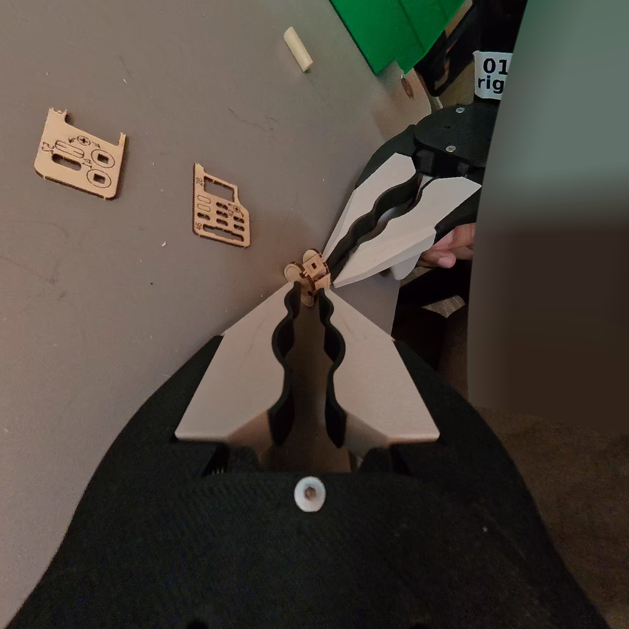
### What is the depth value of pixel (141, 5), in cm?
12.9cm

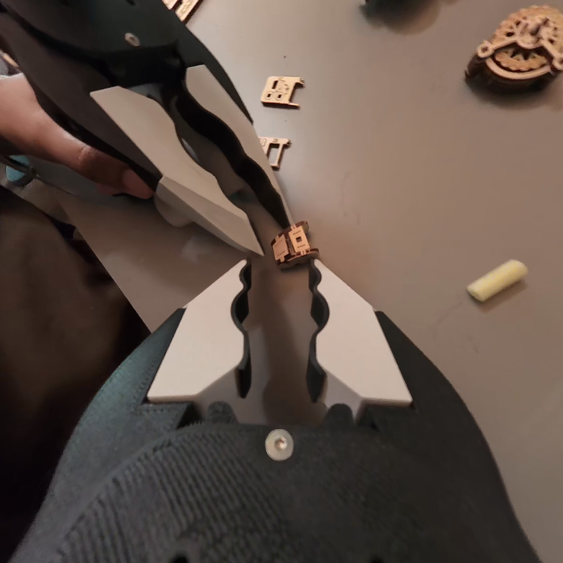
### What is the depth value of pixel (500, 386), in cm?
12.2cm

